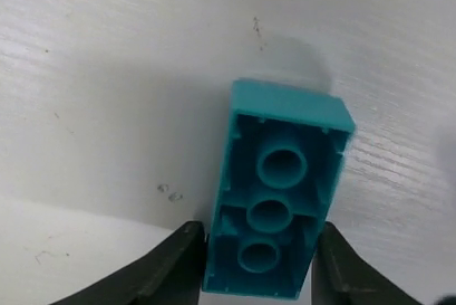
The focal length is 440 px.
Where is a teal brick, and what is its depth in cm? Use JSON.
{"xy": [273, 191], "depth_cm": 12.1}
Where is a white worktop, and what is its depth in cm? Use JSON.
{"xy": [42, 47], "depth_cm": 11.4}
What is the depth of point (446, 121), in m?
0.135
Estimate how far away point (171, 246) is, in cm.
11.6
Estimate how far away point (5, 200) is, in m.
0.139
